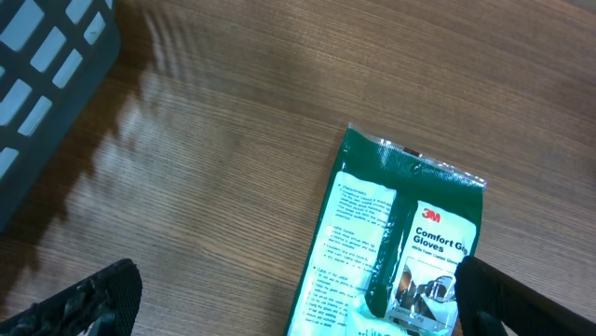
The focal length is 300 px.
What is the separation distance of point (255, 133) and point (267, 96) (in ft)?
0.118

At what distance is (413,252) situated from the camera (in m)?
0.240

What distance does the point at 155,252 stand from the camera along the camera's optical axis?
0.754 ft

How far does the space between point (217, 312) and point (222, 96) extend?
175 millimetres

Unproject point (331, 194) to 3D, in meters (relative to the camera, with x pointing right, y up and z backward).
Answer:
(0.027, -0.021, -0.245)

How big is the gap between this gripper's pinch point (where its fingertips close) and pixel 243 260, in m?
0.153

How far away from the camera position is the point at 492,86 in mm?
306

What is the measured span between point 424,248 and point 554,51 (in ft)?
0.905

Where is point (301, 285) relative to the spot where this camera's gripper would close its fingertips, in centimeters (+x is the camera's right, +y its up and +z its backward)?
(0.3, -5.3, -12.9)

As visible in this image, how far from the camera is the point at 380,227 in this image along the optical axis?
9.45 inches

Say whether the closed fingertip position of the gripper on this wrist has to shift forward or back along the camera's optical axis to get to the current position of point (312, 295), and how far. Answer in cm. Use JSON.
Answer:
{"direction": "forward", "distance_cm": 12.5}

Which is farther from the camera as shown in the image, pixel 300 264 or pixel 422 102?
pixel 422 102

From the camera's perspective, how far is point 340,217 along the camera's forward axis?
23.9cm

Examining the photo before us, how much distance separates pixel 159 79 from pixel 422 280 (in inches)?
10.80

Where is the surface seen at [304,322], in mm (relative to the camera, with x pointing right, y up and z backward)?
(4, -109, -215)

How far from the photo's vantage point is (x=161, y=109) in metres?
0.256

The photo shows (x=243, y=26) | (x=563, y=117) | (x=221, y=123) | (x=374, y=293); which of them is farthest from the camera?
(x=563, y=117)

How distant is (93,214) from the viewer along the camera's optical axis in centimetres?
23.0

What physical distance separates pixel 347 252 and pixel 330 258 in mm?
15

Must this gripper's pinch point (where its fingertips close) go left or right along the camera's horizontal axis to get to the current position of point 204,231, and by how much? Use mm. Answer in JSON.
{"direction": "left", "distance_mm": 74}

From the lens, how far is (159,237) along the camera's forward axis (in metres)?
0.233

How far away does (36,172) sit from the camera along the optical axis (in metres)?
0.224

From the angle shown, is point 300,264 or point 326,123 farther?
point 326,123

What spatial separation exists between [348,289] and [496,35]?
307 mm

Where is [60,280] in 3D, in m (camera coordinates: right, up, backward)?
(-0.173, -0.081, -0.217)

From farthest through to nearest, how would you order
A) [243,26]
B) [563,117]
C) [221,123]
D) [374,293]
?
[563,117] → [243,26] → [221,123] → [374,293]

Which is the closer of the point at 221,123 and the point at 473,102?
the point at 221,123
